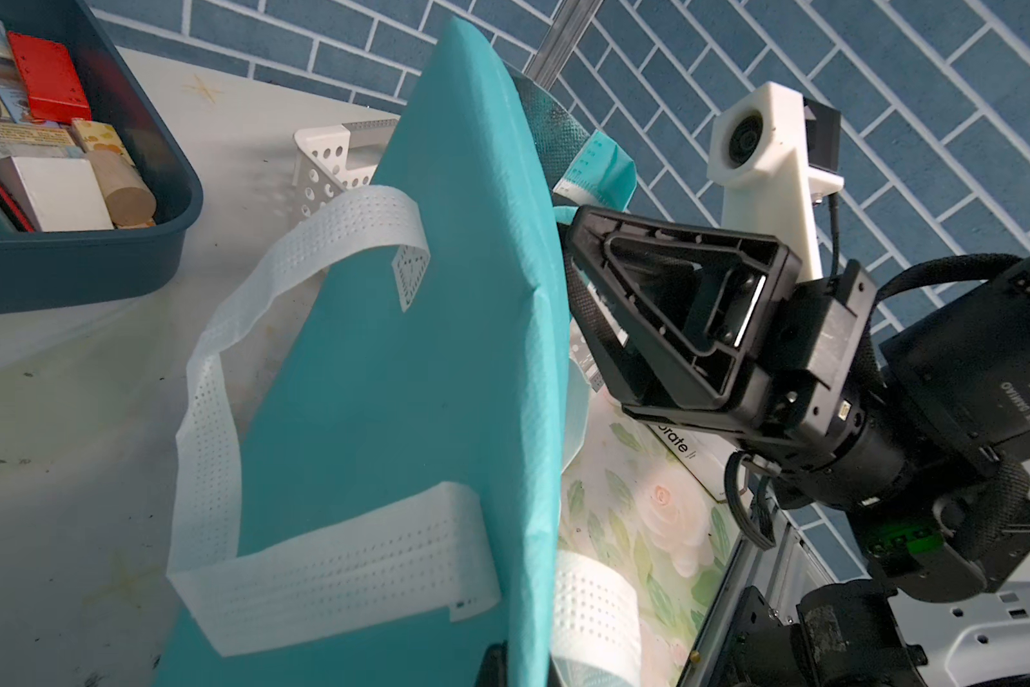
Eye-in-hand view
Prompt: Find the depth of the red box at (x=43, y=60). In centimeters, please. A rough figure will do. Digits only.
Response: 29

Prompt: Find the distance between the dark blue bin at (x=48, y=269) and the red box at (x=43, y=60). In centimeters, please. A rough figure will do. Digits only.
Response: 18

Prompt: Longest visible extent of the red box at (x=43, y=60) (centimeters)? A rough figure will do. Digits only.
Response: 6

Prompt: I'd like the distance from the camera to the dark blue bin at (x=48, y=269). In centimeters, please. A rough figure will do. Digits only.
Response: 23

